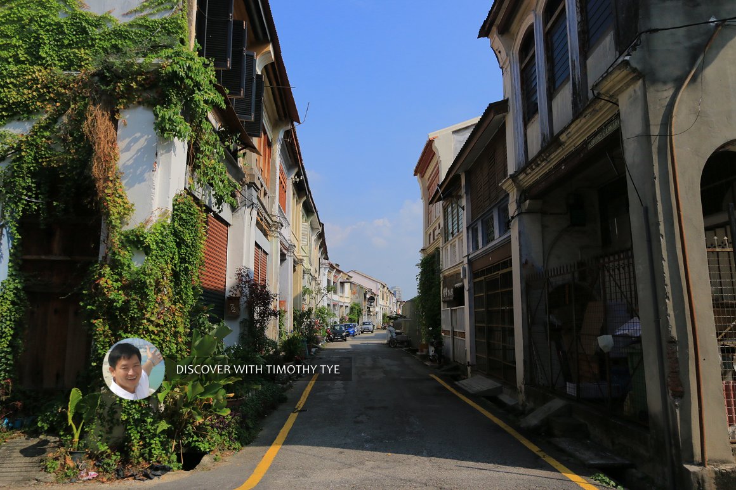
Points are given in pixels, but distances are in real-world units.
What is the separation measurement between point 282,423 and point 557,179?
676cm

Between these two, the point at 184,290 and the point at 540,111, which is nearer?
the point at 184,290

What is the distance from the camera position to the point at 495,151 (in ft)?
42.0

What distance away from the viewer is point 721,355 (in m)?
5.79

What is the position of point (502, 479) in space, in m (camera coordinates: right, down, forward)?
(1.61, 2.81, 5.67)

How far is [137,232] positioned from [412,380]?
10379mm

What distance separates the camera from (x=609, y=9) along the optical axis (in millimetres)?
6980

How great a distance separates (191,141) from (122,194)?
1589 millimetres

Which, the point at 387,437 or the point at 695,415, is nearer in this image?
the point at 695,415

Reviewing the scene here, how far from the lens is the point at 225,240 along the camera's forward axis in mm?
11500

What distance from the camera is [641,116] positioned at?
18.7 feet

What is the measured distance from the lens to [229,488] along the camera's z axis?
540 centimetres

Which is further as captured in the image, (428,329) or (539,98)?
(428,329)

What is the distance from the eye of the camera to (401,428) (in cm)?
831

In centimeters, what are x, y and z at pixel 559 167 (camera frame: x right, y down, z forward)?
(341, -138, 845)

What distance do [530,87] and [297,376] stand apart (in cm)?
1090

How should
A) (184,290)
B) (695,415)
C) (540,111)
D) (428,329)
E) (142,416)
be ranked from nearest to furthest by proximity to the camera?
(695,415) < (142,416) < (184,290) < (540,111) < (428,329)

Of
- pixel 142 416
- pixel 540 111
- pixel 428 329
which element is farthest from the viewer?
pixel 428 329

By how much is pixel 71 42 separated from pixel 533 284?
30.6 feet

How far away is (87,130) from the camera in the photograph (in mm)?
6715

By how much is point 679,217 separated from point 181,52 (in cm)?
701

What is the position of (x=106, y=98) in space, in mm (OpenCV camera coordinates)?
(-3854, -2163, 6992)

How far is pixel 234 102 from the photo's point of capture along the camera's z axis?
1075 centimetres
